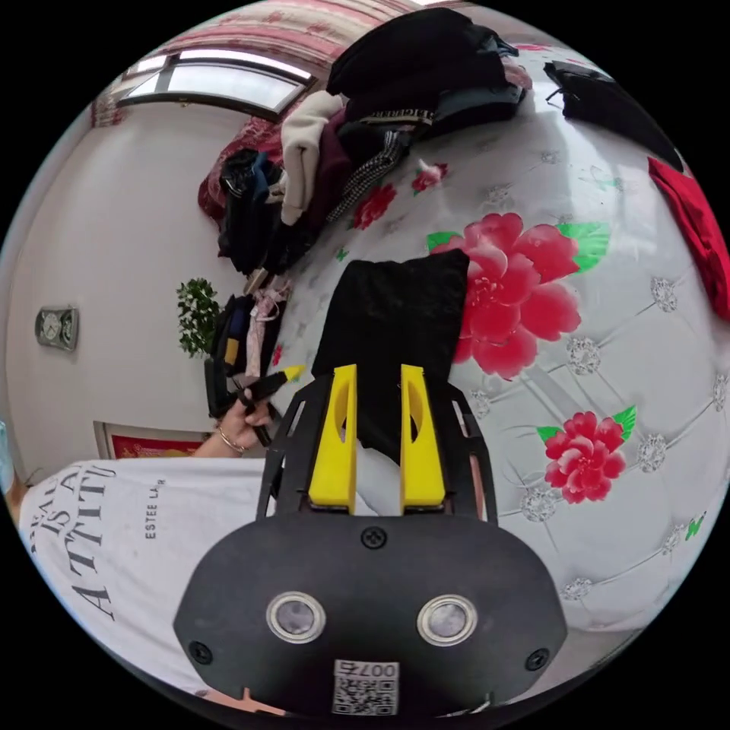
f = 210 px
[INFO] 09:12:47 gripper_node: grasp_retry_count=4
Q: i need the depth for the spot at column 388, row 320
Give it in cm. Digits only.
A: 29.8
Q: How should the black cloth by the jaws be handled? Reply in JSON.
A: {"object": "black cloth", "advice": "Pinch an edge gently, lift slowly and avoid dragging or snagging it."}
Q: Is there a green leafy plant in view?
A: Yes, there is a green leafy plant near the wall.
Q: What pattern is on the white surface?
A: It has large red flowers with green leaves, along with jewel-like studs.
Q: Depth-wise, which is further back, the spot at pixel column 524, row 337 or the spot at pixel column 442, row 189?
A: spot at pixel column 442, row 189
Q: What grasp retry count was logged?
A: 4 retries
